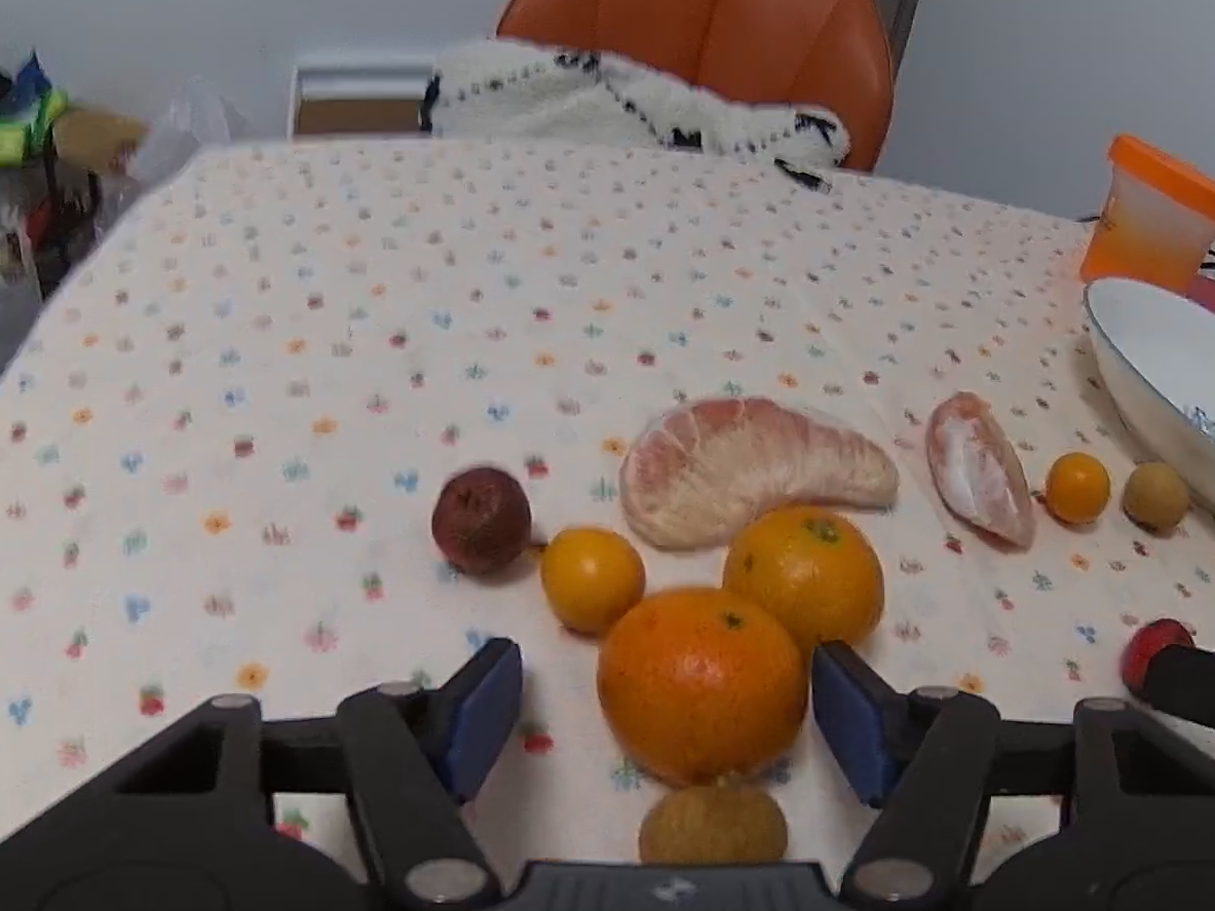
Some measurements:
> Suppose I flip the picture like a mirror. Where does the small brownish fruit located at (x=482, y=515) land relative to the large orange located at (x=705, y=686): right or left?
right
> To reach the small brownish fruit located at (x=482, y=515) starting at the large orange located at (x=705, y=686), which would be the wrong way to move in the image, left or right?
right
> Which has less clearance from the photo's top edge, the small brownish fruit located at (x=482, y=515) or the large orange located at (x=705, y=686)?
the small brownish fruit
